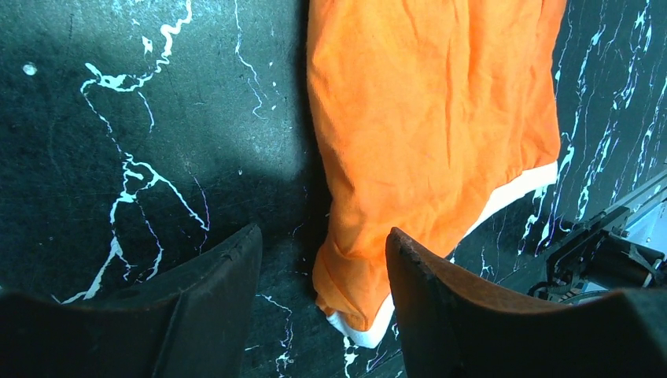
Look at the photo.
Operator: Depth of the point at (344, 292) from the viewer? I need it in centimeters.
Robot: 16.1 centimeters
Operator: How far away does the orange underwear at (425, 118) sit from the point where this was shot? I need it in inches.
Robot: 6.6 inches
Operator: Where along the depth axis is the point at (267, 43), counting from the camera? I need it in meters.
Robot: 0.129 meters
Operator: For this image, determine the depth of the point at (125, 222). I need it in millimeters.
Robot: 120 millimeters
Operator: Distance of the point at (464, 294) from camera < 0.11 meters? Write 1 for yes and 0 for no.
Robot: 1
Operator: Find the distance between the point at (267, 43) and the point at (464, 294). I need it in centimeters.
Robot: 10.9 centimeters
